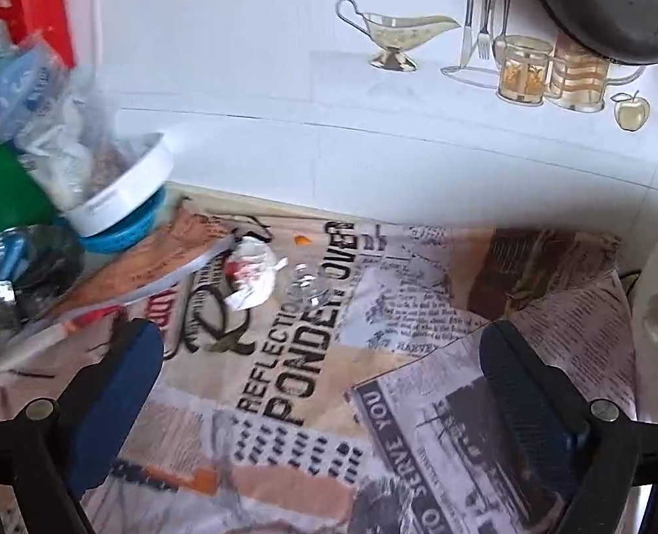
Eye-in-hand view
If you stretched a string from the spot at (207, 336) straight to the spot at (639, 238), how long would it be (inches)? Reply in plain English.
The real-world distance between the spot at (207, 336) and the spot at (639, 238) is approximately 21.7 in.
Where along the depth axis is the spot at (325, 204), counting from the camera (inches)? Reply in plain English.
The camera is separated from the spot at (325, 204) by 21.2 in.
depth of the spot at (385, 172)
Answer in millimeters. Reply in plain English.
The spot at (385, 172) appears at a camera distance of 479 mm.
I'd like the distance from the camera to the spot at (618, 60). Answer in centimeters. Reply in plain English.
The spot at (618, 60) has a depth from the camera of 28.1 cm.
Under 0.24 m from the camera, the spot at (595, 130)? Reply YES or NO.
NO
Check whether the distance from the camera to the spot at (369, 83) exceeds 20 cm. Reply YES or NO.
YES
